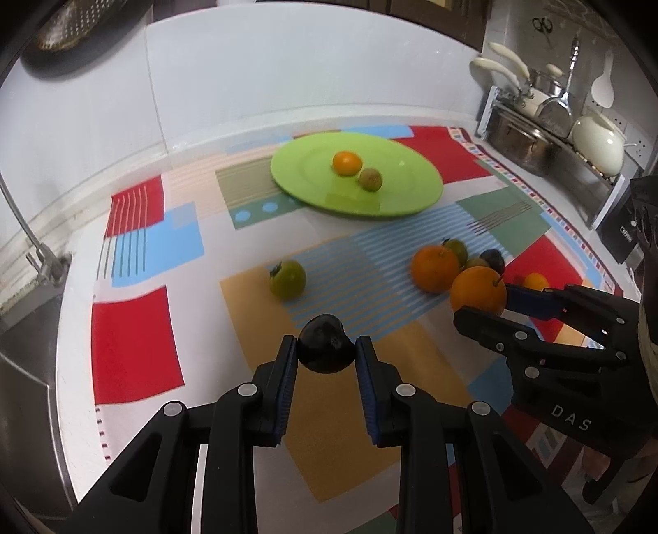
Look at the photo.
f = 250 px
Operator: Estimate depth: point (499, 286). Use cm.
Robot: 13.0cm
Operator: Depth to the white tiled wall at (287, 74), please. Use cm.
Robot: 27.1cm
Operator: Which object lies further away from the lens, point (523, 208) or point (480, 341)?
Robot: Point (523, 208)
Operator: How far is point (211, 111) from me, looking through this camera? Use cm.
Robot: 26.6cm
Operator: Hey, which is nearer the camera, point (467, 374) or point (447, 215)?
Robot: Point (467, 374)
